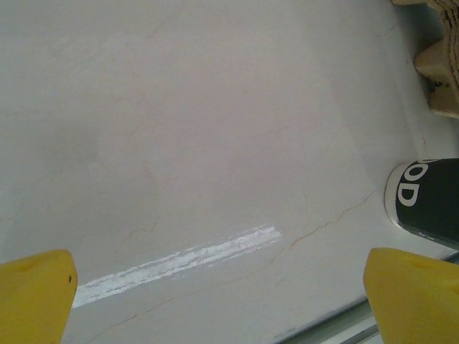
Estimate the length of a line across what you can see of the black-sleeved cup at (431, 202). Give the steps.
Real span ≈ 6.3 cm
Edges: (431, 160), (431, 241)
Apparent span = 241 − 160 = 81 px
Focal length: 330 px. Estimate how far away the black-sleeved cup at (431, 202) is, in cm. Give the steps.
Distance from the camera = focal length × real span ÷ apparent span = 330 × 6.3 ÷ 81 = 25.7 cm
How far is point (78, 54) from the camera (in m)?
0.186
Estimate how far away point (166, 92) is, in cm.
20.6
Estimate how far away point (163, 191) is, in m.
0.206
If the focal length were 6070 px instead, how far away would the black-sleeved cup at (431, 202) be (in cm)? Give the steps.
Distance from the camera = focal length × real span ÷ apparent span = 6070 × 6.3 ÷ 81 = 472.1 cm
